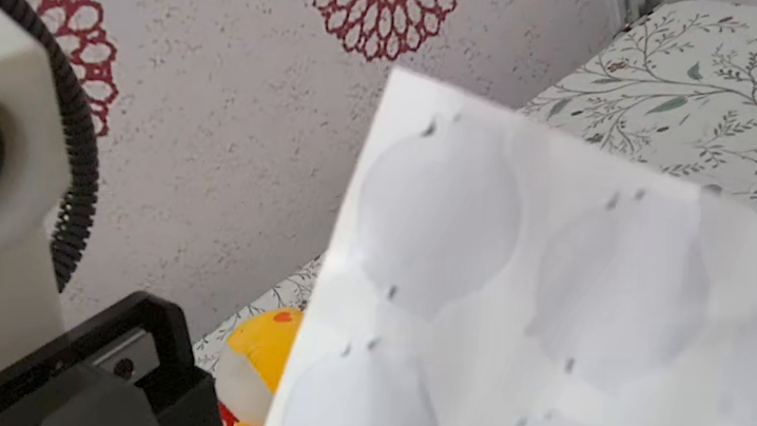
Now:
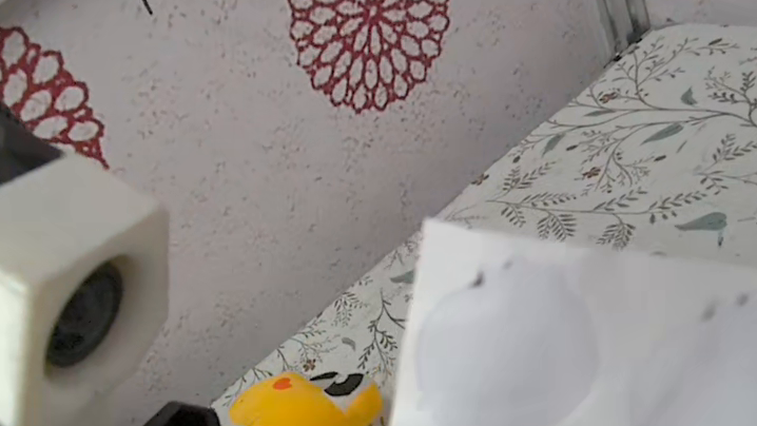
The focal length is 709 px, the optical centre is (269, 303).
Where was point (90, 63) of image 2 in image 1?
out of view
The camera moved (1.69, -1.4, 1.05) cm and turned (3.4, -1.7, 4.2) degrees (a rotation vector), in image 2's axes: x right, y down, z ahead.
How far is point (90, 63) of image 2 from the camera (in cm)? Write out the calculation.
Same point in image 1: out of view, so can't triangulate
Depth ~ 59.2 cm
